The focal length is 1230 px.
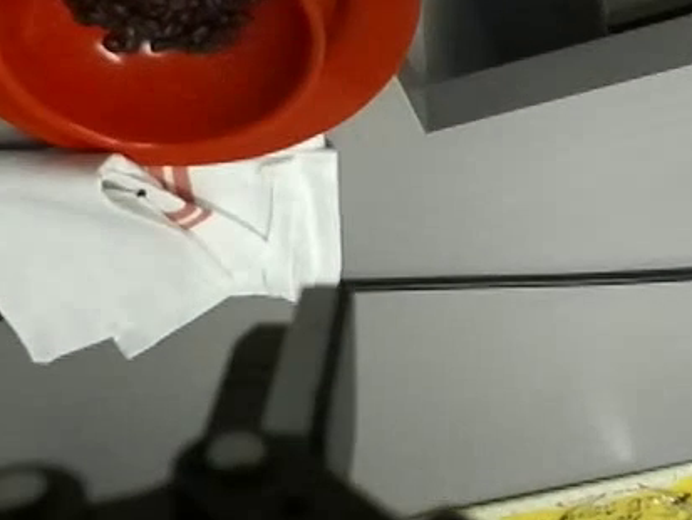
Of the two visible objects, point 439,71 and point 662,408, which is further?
point 662,408

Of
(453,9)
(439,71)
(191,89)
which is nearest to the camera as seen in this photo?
(191,89)

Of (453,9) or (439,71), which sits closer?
(439,71)

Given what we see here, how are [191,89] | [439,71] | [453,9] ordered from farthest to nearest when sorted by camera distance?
[453,9], [439,71], [191,89]

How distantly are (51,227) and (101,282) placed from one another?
48 millimetres

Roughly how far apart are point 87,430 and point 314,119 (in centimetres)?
44.3

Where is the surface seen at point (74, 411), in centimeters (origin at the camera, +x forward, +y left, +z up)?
(96.9, 20.5, -11.5)

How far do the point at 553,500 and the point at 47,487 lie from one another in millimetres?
1004

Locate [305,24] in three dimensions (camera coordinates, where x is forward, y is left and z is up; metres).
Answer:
(0.595, 0.019, 0.115)

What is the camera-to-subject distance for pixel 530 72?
2.257ft

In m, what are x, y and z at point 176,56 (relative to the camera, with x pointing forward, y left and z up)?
(0.638, 0.086, 0.106)

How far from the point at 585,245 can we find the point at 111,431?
0.42 m

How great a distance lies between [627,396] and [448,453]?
0.16 m

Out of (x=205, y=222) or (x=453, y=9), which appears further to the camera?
(x=453, y=9)

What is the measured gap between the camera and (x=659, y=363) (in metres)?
0.90

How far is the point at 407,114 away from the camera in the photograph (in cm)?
68.3

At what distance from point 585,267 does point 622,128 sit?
0.446ft

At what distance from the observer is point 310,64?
587 mm

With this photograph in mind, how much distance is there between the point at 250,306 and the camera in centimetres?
85.8

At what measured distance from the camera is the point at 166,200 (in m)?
0.69

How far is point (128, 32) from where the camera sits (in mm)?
618

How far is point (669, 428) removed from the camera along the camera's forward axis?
38.62 inches

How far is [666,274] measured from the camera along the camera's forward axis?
2.655ft
